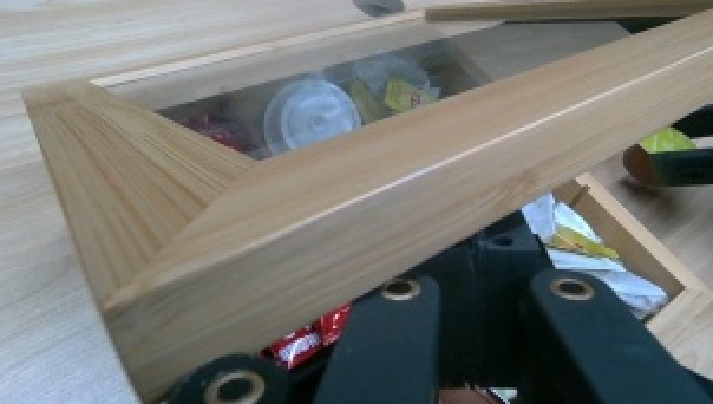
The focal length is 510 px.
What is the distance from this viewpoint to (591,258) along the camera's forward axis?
22.9cm

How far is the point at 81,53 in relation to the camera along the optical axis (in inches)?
14.31

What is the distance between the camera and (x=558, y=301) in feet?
0.22

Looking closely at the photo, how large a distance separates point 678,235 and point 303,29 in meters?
0.33

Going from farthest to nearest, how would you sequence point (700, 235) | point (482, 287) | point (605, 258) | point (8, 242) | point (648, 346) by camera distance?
1. point (700, 235)
2. point (8, 242)
3. point (605, 258)
4. point (482, 287)
5. point (648, 346)

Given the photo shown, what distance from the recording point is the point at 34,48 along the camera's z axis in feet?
1.18

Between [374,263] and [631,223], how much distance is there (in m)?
0.22

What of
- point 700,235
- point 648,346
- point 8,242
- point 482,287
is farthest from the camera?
point 700,235

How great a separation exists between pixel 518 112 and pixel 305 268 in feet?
0.15

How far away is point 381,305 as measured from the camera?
7.2 centimetres

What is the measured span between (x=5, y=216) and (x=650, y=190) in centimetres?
42.0

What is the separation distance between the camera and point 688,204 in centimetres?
37.5

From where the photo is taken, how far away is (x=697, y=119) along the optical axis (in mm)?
347

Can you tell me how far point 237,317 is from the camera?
65mm

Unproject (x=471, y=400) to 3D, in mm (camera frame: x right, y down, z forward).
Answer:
(46, 80, 206)

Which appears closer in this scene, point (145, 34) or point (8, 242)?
point (8, 242)

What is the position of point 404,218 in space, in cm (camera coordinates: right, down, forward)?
(0.7, 0.2, 7.3)

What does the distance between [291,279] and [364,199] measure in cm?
1.4

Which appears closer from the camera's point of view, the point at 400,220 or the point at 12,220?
the point at 400,220

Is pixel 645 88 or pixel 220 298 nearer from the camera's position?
pixel 220 298

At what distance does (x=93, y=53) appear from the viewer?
36.5 centimetres

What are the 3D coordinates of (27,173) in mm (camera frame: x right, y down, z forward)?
(-181, -16, 300)

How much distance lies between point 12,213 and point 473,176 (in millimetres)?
284
